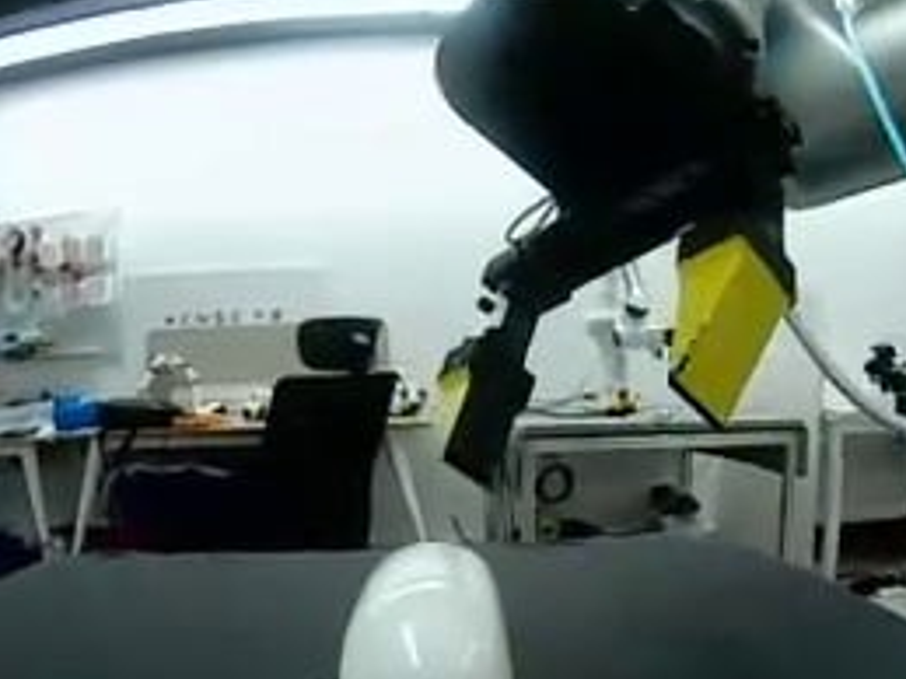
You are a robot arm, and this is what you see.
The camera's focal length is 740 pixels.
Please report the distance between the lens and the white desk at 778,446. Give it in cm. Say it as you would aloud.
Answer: Two hundred thirty-six centimetres.
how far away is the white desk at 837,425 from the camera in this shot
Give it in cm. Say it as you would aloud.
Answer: Two hundred sixty-five centimetres.
